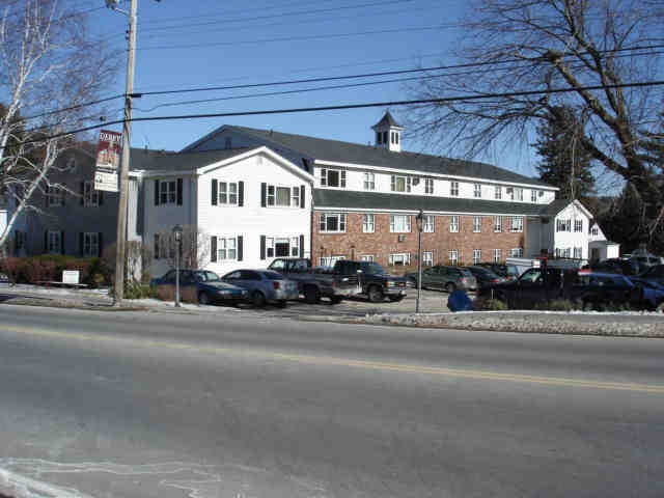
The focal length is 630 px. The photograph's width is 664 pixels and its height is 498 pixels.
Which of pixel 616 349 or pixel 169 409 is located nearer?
pixel 169 409

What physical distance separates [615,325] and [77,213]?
30.9 m

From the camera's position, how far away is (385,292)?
27.5m

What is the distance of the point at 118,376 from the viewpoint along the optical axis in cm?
953

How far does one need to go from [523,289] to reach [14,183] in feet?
94.0

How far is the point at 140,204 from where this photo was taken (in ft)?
109

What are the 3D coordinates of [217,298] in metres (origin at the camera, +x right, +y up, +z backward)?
(-4.41, -1.90, -24.22)

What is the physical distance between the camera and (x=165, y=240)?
103ft

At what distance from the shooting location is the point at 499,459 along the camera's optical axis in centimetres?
587

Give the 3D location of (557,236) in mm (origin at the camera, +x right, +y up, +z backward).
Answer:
(19855, 1141, -55375)

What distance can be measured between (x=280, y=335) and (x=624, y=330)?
25.6 ft

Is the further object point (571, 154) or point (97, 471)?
point (571, 154)

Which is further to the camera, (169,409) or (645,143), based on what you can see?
(645,143)

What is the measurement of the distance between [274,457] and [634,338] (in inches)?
410

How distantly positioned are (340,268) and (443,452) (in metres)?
21.5

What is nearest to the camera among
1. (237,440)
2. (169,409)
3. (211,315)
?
(237,440)

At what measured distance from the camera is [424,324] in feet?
53.2

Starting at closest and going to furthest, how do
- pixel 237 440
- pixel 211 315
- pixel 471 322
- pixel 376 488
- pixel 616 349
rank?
pixel 376 488 → pixel 237 440 → pixel 616 349 → pixel 471 322 → pixel 211 315

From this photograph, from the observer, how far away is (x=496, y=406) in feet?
25.3

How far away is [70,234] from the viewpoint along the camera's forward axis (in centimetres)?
3700

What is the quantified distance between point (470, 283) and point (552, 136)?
15.3 m

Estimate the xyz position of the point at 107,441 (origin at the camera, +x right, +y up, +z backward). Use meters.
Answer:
(-2.34, -2.00, -6.55)

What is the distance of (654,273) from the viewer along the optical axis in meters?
36.4
